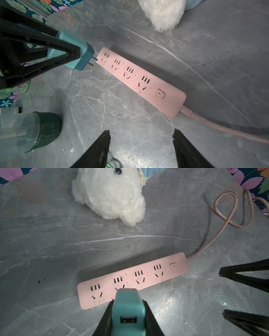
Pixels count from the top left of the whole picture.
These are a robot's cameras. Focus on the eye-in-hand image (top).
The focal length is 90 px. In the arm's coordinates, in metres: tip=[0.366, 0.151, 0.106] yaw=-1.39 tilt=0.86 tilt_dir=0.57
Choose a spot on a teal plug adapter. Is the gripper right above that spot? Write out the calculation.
Teal plug adapter: pixel (83, 57)
Where the gripper would land: (159, 126)
Error right in the picture: about -0.087 m
Error up in the picture: about 0.095 m
Picture right, in the arm's axes = (cos(yaw), sin(yaw)) = (cos(-1.39), sin(-1.39)) = (0.180, -0.984)
Picture up, in the arm's axes = (-sin(yaw), cos(yaw)) = (0.984, 0.180)
Move = error right * picture right + error up * picture up = -0.087 * (0.180, -0.984) + 0.095 * (0.984, 0.180) = (0.078, 0.103) m
New position = tip + move = (0.366, 0.151) + (0.078, 0.103) = (0.444, 0.254) m
Distance to move = sqrt(0.078^2 + 0.103^2) = 0.129 m
Lined up (within 0.02 m)? 0.129 >= 0.02, so no
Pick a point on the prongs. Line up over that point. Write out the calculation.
Prongs: pixel (95, 59)
Where the gripper would land: (159, 126)
Error right in the picture: about -0.153 m
Error up in the picture: about 0.148 m
Picture right, in the arm's axes = (cos(yaw), sin(yaw)) = (cos(-1.39), sin(-1.39)) = (0.180, -0.984)
Picture up, in the arm's axes = (-sin(yaw), cos(yaw)) = (0.984, 0.180)
Move = error right * picture right + error up * picture up = -0.153 * (0.180, -0.984) + 0.148 * (0.984, 0.180) = (0.118, 0.177) m
New position = tip + move = (0.366, 0.151) + (0.118, 0.177) = (0.484, 0.328) m
Distance to move = sqrt(0.118^2 + 0.177^2) = 0.213 m
Lined up before the move (within 0.02 m)? 0.213 >= 0.02, so no
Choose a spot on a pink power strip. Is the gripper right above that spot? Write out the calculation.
Pink power strip: pixel (139, 80)
Where the gripper would land: (159, 126)
Error right in the picture: about -0.025 m
Error up in the picture: about 0.077 m
Picture right, in the arm's axes = (cos(yaw), sin(yaw)) = (cos(-1.39), sin(-1.39)) = (0.180, -0.984)
Picture up, in the arm's axes = (-sin(yaw), cos(yaw)) = (0.984, 0.180)
Move = error right * picture right + error up * picture up = -0.025 * (0.180, -0.984) + 0.077 * (0.984, 0.180) = (0.071, 0.038) m
New position = tip + move = (0.366, 0.151) + (0.071, 0.038) = (0.437, 0.189) m
Distance to move = sqrt(0.071^2 + 0.038^2) = 0.081 m
Lined up (within 0.02 m)? 0.081 >= 0.02, so no
